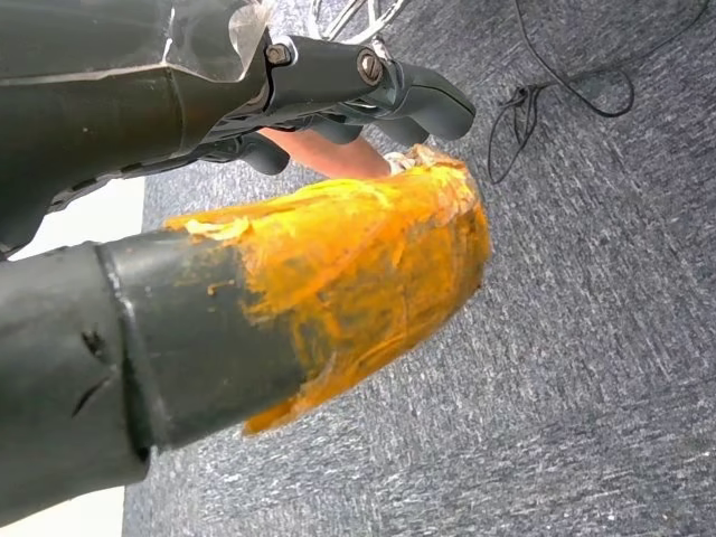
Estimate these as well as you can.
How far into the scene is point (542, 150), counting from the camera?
582 millimeters
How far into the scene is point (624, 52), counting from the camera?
544 millimeters
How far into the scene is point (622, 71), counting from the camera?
540 millimeters
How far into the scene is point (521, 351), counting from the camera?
545 millimeters
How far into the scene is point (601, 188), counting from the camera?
526 millimeters
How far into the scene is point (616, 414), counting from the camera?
467 millimeters
